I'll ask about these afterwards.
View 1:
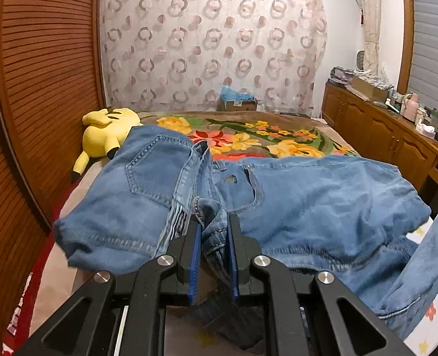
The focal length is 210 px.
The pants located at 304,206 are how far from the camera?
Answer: From where the picture was taken, the pants located at 304,206 are about 10.9 inches away.
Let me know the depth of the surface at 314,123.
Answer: The camera depth at the surface at 314,123 is 51.5 inches.
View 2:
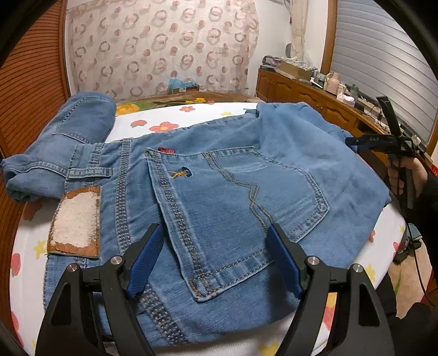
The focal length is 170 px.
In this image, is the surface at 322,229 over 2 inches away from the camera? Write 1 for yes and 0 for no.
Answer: 1
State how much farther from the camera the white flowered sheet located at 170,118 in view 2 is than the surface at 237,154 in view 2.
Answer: The depth of the white flowered sheet located at 170,118 in view 2 minus the depth of the surface at 237,154 in view 2 comes out to 4.2 inches.
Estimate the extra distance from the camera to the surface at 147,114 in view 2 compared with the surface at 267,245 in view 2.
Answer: Along the optical axis, the surface at 147,114 in view 2 is offset behind the surface at 267,245 in view 2 by 7.9 inches.
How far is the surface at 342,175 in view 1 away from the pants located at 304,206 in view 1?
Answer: Straight-line distance, the surface at 342,175 in view 1 to the pants located at 304,206 in view 1: 5.9 inches.
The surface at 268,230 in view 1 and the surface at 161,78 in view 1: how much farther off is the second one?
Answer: With the surface at 268,230 in view 1 set to zero depth, the surface at 161,78 in view 1 sits at 55.0 inches.
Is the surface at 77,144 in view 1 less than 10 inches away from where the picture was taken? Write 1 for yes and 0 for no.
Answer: 0
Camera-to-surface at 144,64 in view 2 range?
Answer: The camera depth at the surface at 144,64 in view 2 is 51.7 inches.
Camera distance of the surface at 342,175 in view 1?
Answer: The surface at 342,175 in view 1 lies at roughly 14.0 inches from the camera.
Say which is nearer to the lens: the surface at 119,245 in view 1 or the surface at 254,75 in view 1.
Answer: Weighing the surface at 119,245 in view 1 against the surface at 254,75 in view 1 for camera distance, the nearer is the surface at 119,245 in view 1.
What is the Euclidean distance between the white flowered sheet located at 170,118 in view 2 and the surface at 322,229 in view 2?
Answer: The segment joining the white flowered sheet located at 170,118 in view 2 and the surface at 322,229 in view 2 has a length of 11.5 inches.
